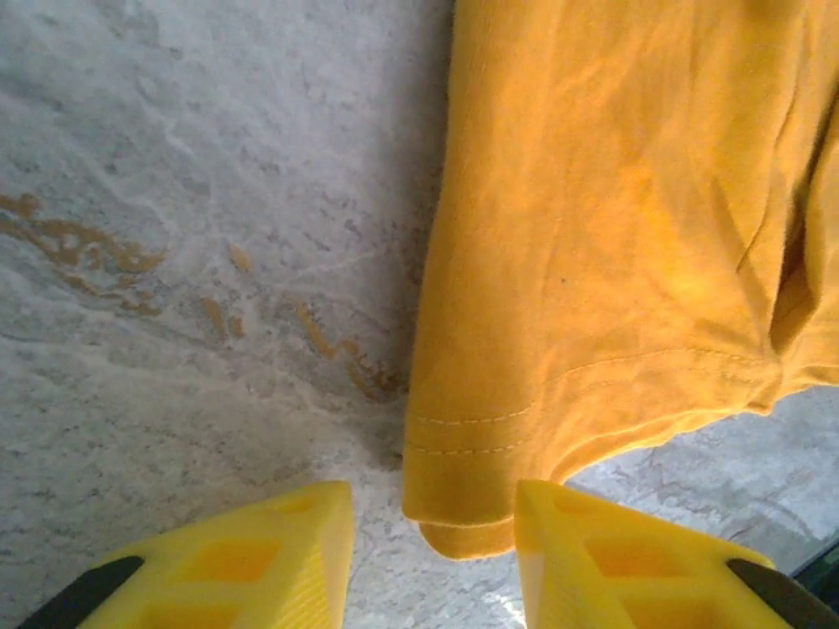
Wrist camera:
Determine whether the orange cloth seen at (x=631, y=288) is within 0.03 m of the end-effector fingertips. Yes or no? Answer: no
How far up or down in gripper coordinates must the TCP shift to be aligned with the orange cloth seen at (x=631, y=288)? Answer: up by 0.022 m
